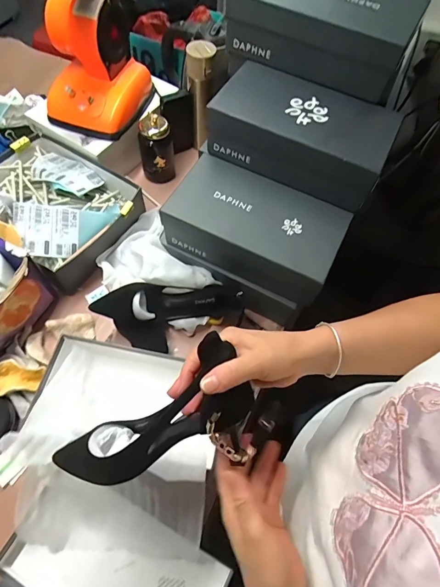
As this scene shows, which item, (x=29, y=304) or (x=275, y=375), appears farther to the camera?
(x=29, y=304)

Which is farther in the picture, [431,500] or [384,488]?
[384,488]

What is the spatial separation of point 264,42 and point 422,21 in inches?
13.80

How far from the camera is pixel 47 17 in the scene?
26.65 inches

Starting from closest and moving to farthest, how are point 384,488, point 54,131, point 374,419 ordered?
point 384,488 → point 374,419 → point 54,131

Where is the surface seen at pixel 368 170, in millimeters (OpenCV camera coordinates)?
(226, -187, 534)

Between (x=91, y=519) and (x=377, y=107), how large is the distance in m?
0.80

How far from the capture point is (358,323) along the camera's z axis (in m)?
0.38

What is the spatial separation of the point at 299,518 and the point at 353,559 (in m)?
0.15

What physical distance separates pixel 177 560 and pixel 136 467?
0.27m

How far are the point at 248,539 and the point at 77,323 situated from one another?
49.8 cm

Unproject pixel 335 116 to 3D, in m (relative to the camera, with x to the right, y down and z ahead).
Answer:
(0.189, -0.288, 0.574)

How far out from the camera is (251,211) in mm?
597

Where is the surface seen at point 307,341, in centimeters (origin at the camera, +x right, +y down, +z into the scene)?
(8.6, 4.7, 34.7)

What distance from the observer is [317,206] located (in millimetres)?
612

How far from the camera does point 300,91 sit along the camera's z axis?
602 mm

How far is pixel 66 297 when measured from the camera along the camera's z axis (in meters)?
0.72

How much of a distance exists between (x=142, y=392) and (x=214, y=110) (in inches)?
19.70

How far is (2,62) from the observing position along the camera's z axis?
1020 millimetres

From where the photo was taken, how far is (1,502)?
0.56 m

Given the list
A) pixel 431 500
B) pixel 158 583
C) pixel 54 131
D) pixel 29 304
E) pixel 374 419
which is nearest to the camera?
pixel 431 500

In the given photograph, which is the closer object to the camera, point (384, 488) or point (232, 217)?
point (384, 488)

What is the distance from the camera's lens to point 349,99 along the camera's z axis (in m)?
0.60
